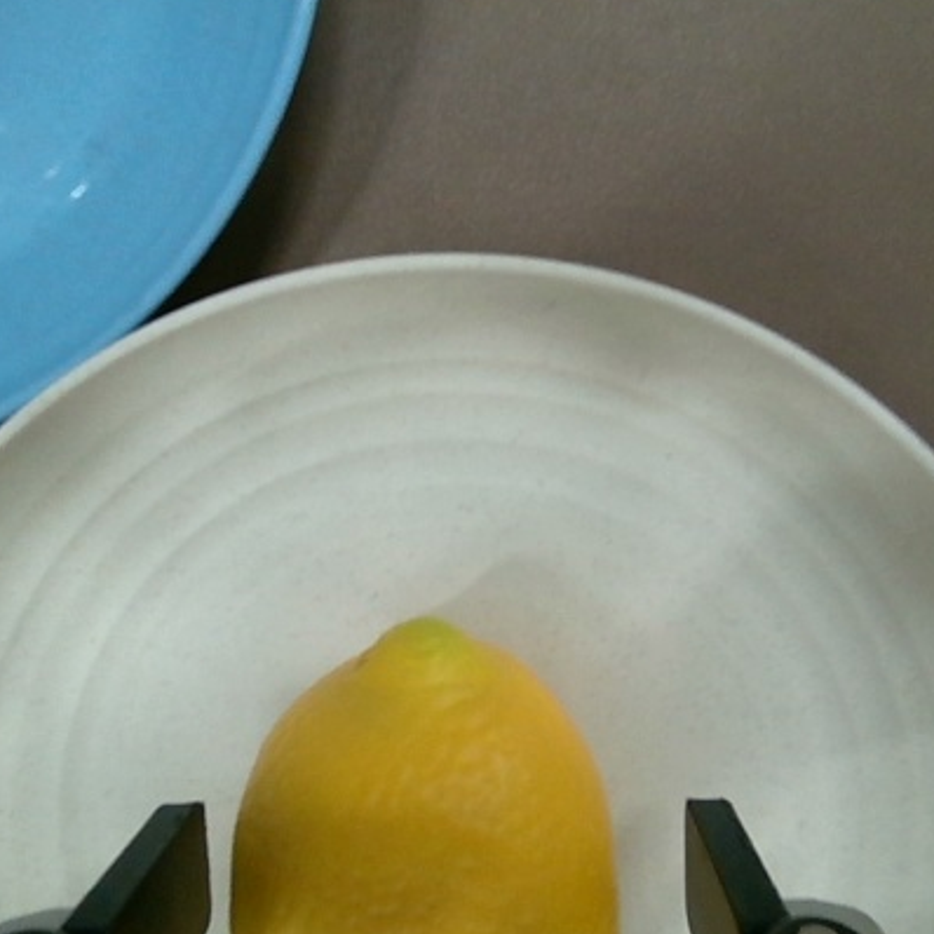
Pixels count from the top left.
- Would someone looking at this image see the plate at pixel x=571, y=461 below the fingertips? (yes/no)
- No.
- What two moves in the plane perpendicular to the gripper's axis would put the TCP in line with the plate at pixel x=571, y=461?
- Move the gripper 2.3 cm right and 6.5 cm up.
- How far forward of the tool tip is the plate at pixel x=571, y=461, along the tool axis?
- About 1.1 cm.
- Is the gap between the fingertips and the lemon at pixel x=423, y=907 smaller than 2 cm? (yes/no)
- no
